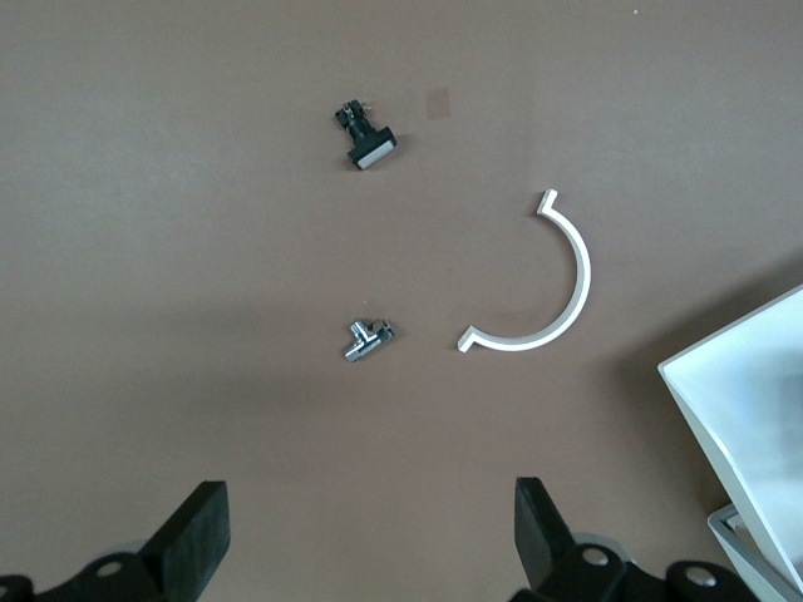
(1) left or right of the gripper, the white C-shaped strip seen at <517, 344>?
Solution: right
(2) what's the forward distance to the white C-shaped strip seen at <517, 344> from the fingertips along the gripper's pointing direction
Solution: 14.4 inches
